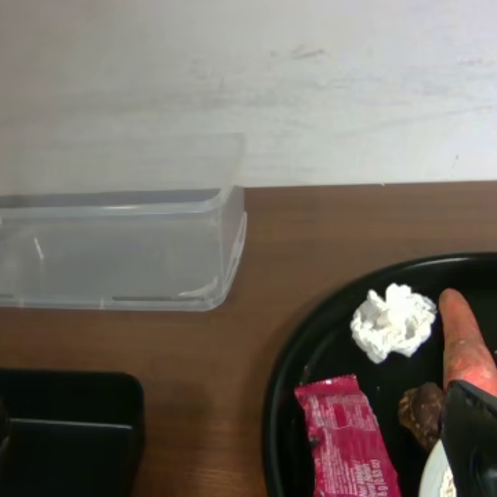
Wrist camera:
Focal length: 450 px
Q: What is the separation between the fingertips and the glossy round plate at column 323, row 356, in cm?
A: approx. 24.6 cm
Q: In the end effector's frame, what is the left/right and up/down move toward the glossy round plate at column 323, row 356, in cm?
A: right by 7.0 cm and down by 14.2 cm
